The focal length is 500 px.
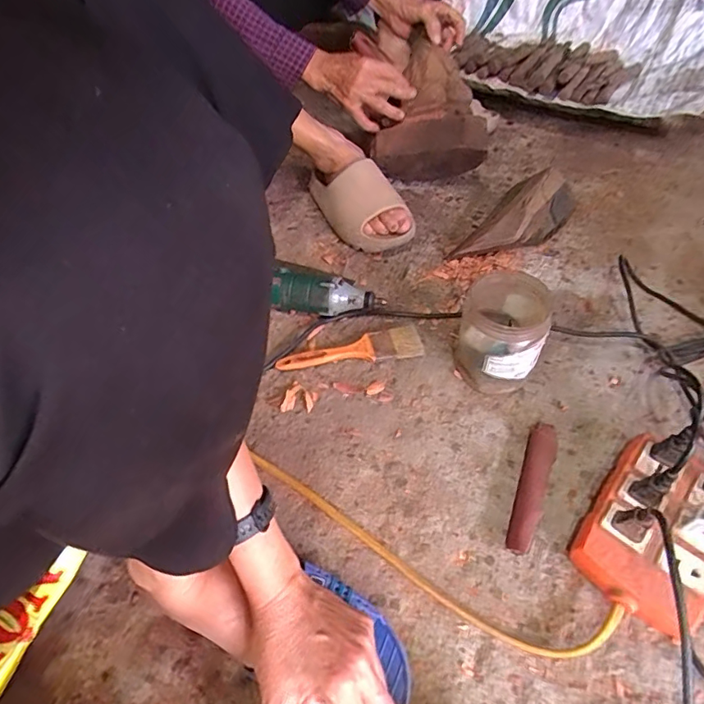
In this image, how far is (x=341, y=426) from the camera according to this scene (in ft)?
1.870

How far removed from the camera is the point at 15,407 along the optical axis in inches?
4.62

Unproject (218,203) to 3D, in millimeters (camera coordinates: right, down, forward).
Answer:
(-34, -38, 126)

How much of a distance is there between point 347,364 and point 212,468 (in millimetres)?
428

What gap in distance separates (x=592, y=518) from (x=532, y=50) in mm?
1063

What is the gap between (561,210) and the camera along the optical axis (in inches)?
32.05

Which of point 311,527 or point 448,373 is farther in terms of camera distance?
point 448,373

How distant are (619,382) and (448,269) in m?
0.273

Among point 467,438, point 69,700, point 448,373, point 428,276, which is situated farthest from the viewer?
point 428,276

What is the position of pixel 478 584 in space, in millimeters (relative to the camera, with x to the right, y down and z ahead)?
(118, 217, 463)

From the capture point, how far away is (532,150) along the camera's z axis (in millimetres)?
954

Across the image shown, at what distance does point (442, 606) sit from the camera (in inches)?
17.65

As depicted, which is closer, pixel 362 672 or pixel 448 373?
pixel 362 672

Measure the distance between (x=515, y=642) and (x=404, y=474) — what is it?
0.591 ft

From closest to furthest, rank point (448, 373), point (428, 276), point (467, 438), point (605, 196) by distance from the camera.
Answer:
1. point (467, 438)
2. point (448, 373)
3. point (428, 276)
4. point (605, 196)

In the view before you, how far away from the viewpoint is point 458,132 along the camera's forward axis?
2.508 feet

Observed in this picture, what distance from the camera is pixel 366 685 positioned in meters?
0.353

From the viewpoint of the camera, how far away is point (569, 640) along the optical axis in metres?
0.434

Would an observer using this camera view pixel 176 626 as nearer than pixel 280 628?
No

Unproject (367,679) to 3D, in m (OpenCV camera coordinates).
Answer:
(0.011, 0.234, 0.355)

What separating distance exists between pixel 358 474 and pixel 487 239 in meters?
0.388

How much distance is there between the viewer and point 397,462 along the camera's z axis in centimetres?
54.3

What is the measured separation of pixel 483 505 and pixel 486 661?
140 mm
